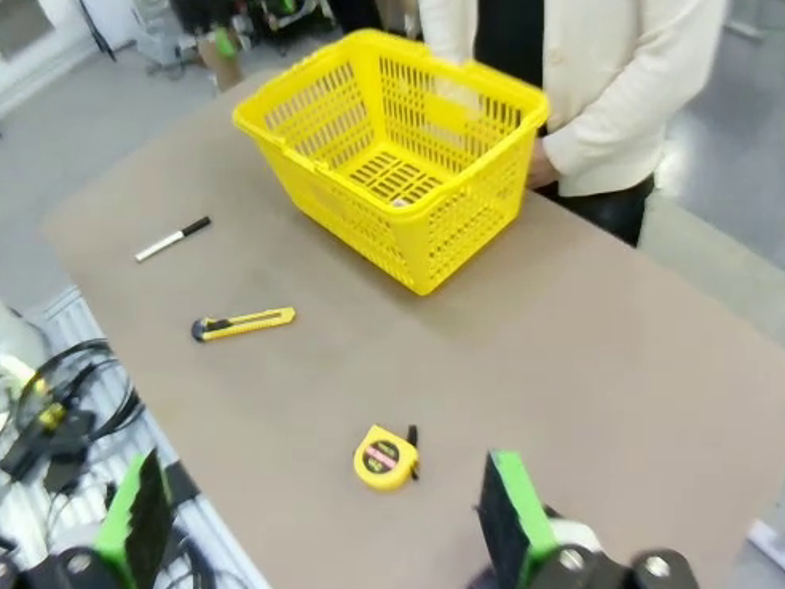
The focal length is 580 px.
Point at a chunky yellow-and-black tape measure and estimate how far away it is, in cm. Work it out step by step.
Position in the image: (385, 458)
Edge pixels: (357, 451), (417, 471)
Span in the image = √((417 − 357)² + (471 − 451)²) = 63 px
True span ≈ 6.6 cm
Depth = focal length × true span / span in the image = 580 × 6.6 / 63 = 60.8 cm
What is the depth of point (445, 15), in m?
0.844
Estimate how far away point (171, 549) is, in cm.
72.1
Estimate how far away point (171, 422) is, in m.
0.698
